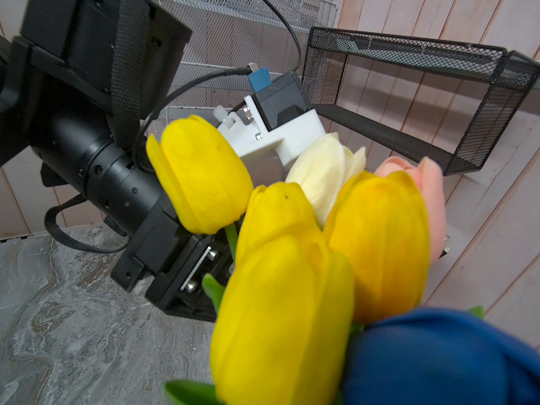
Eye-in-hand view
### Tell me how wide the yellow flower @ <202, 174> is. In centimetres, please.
3.2 centimetres

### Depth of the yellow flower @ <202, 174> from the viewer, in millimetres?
101 millimetres

